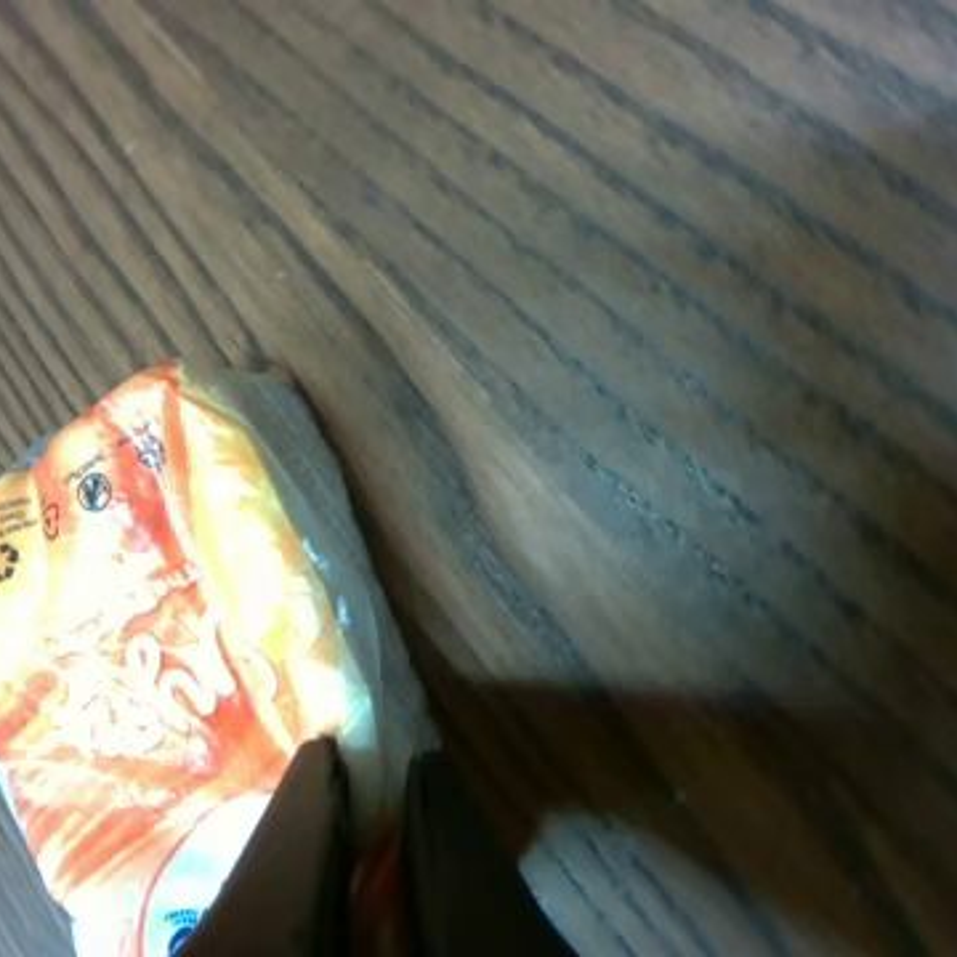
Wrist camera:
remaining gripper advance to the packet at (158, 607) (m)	0.011
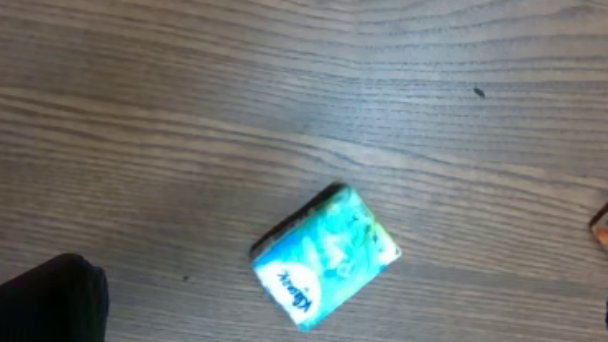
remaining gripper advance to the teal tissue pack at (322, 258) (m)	0.166
